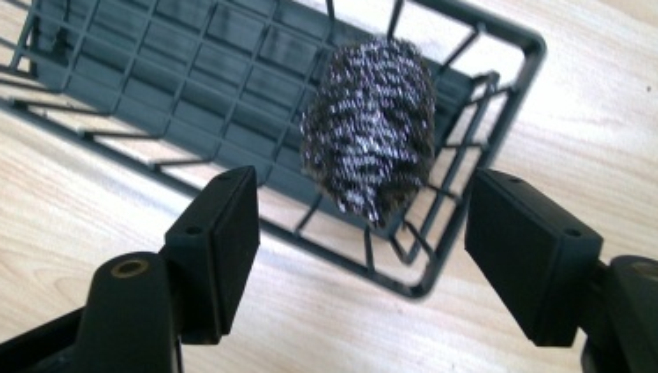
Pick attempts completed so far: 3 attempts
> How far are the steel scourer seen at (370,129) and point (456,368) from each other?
17 cm.
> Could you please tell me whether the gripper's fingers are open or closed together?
The gripper's fingers are open, with a gap between them.
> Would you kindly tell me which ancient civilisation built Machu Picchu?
The Inca civilisation
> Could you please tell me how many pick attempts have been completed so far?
So far, 3 attempts have been completed.
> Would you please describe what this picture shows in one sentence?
A shiny, dark metallic scourer sits in a dark wire-style basket on a pale wood-grain surface, with two black gripper fingers in the foreground.
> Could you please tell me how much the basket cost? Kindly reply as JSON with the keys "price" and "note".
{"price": null, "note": "The price can't be told from the photo."}
